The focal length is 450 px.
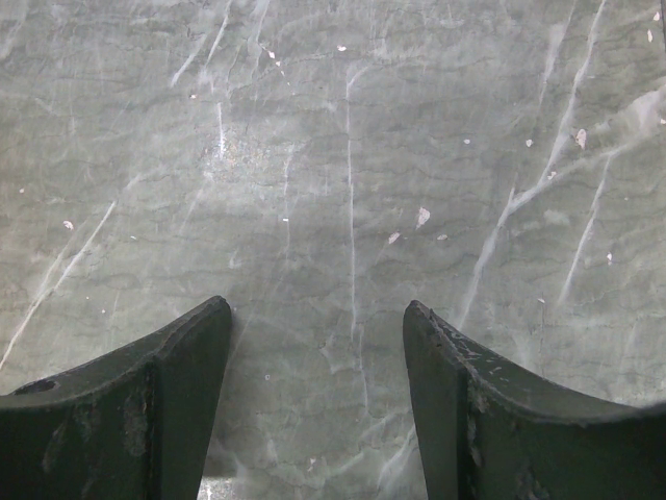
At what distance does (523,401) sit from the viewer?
0.068 m

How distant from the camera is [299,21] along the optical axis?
0.540ft

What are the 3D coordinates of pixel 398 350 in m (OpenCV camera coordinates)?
(0.022, 0.033, 0.149)

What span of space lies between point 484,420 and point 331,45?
5.54 inches

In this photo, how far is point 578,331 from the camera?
0.499 feet

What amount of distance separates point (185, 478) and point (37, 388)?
0.153 ft

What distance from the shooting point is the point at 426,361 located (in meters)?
0.113

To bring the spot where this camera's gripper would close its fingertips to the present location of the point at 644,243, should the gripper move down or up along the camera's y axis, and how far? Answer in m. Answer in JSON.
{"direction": "up", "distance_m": 0.021}

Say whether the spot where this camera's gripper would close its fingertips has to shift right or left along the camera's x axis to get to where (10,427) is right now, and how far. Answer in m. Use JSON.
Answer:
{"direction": "left", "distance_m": 0.030}

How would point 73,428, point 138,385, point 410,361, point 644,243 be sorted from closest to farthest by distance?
point 73,428
point 138,385
point 410,361
point 644,243

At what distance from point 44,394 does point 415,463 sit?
10.7 centimetres

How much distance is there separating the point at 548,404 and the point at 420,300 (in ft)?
0.298

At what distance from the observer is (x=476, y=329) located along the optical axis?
15.7cm

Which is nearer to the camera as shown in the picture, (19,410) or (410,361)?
(19,410)

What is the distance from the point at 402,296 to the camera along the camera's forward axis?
0.506ft

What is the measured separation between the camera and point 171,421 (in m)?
0.096

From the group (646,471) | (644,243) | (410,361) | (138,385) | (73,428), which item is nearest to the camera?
(646,471)

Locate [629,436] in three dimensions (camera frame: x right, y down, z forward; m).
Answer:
(0.028, 0.017, 0.041)

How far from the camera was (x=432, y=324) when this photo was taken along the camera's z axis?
0.118 m

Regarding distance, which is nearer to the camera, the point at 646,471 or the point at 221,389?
the point at 646,471

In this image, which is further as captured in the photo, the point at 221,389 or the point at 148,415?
the point at 221,389

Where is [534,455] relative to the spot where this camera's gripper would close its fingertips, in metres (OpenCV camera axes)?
(0.030, 0.007, -0.095)

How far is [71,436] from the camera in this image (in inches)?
2.36

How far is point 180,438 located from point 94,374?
0.030 meters

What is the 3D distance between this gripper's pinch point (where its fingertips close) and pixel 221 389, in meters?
0.040

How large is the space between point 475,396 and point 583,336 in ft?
0.320

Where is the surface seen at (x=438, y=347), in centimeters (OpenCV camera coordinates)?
(2.4, 2.2, 10.1)
